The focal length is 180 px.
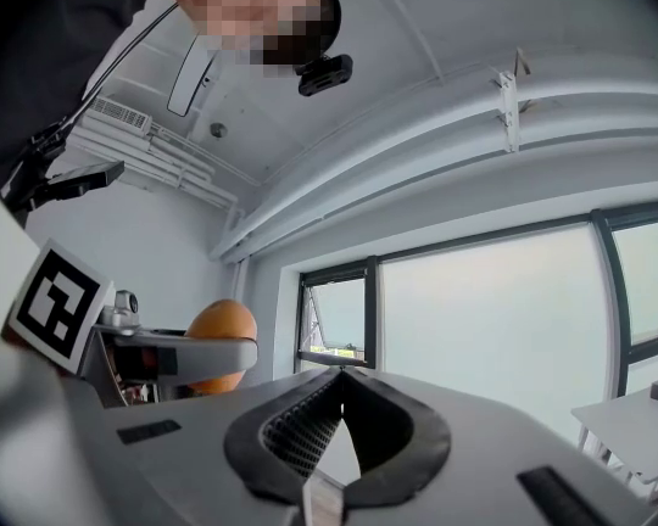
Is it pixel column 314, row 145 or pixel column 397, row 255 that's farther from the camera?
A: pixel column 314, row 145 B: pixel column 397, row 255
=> A
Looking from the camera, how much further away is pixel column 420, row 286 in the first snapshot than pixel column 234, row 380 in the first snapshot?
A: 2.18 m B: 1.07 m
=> B
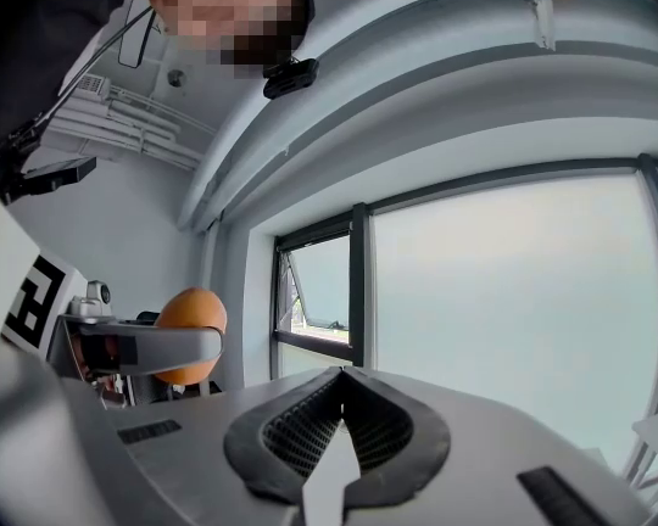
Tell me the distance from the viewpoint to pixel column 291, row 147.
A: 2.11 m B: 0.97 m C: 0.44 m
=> B
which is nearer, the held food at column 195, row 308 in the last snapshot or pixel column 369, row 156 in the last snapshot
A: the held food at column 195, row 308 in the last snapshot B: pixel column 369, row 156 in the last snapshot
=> A
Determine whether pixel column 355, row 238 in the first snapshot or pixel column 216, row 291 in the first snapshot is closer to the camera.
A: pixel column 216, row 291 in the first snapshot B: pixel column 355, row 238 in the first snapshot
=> B
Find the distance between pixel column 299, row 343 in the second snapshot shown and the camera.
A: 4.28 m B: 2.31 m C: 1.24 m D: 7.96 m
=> C
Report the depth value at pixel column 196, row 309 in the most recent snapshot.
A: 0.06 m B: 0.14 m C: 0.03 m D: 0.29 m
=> B
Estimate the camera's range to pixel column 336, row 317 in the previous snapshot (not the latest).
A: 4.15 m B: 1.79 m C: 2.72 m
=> B
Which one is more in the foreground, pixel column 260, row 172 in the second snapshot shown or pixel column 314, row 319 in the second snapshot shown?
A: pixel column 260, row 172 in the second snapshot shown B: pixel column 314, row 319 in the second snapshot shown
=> A
